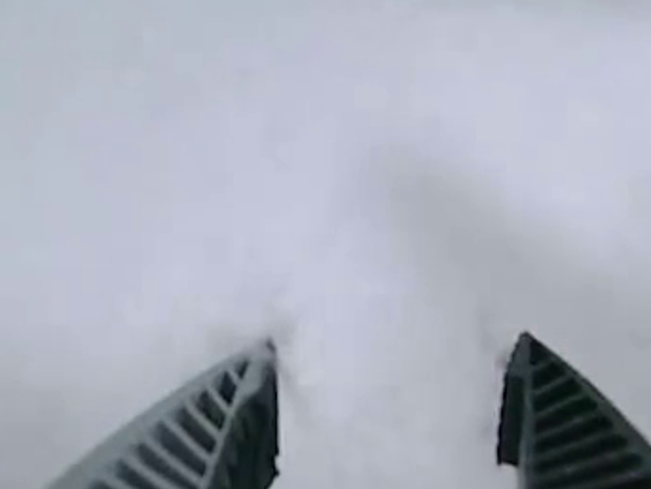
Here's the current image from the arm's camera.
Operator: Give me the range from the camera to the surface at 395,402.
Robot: About 24 centimeters.
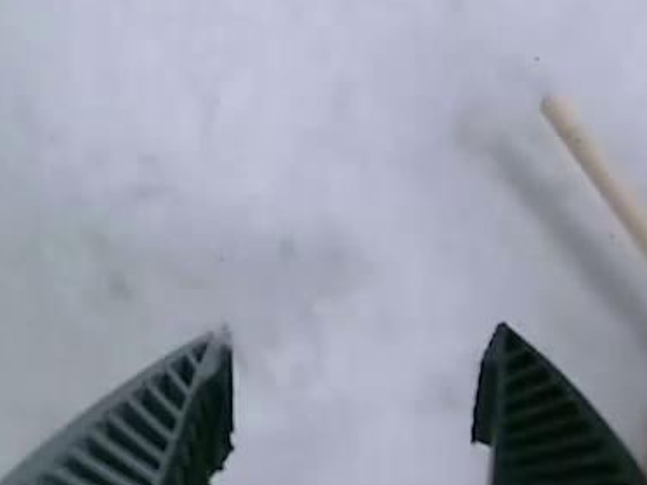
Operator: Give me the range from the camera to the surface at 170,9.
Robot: About 16 centimeters.
